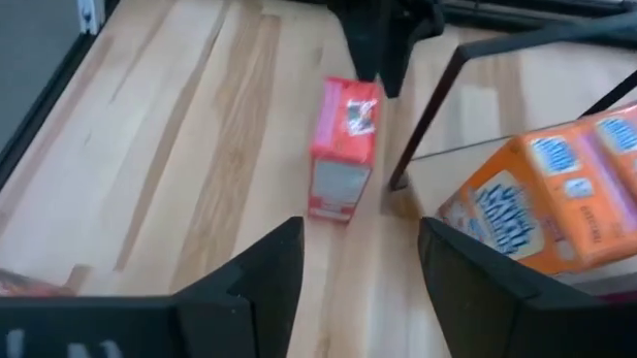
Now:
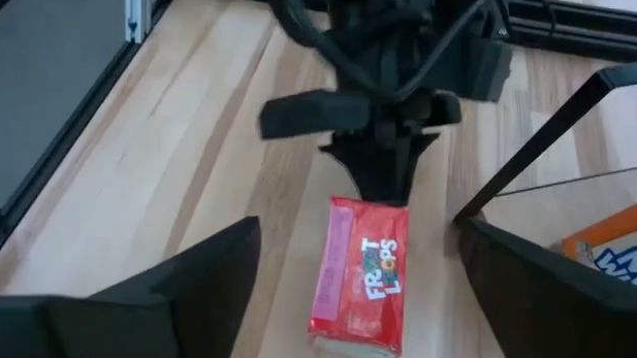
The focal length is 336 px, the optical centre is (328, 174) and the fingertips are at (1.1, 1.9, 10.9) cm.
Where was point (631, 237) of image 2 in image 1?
[497, 177]
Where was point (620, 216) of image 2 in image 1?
[491, 161]
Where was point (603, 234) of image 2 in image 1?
[482, 177]
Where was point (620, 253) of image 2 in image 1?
[491, 191]
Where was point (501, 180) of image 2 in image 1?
[413, 145]
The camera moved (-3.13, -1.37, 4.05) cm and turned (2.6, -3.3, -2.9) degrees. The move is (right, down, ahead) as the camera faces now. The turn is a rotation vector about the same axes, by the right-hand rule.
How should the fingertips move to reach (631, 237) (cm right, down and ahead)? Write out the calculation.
Match in image 1: (497, 177)
Lens distortion: small
Without the rotation = (497, 177) rotated by (-2.6, 3.3, 2.9) degrees = (522, 202)
Shift in x = 522 - 631 = -109 px
Pixels from centre = 522 - 328 = 194 px
Depth = (focal length * move right - pixels from centre * move ahead) / shift = (336 * (-3.13) - 194 * 4.05) / (-109) = (-1051.68 - 785.7) / (-109) = -1837.38 / (-109) = 16.9 cm
Right of the camera ~ 15.5 cm
Down from the camera ~ 3.2 cm
From the fingertips = (right, down, depth) - fingertips = (15.5, 3.2, 16.9) - (1.1, 1.9, 10.9) = (14.4, 1.3, 6.0) cm
Between the fingers? no
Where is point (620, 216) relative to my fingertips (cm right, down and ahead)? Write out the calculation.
Match in image 1: (491, 161)
Lens distortion: small
Without the rotation = (491, 161) rotated by (-2.6, 3.3, 2.9) degrees = (516, 185)
Shift in x = 516 - 620 = -104 px
Pixels from centre = 516 - 328 = 188 px
Depth = (focal length * move right - pixels from centre * move ahead) / shift = (336 * (-3.13) - 188 * 4.05) / (-104) = (-1051.68 - 761.4) / (-104) = -1813.08 / (-104) = 17.4 cm
Right of the camera ~ 15.4 cm
Down from the camera ~ 2.2 cm
From the fingertips = (right, down, depth) - fingertips = (15.4, 2.2, 17.4) - (1.1, 1.9, 10.9) = (14.3, 0.3, 6.5) cm
Between the fingers? no
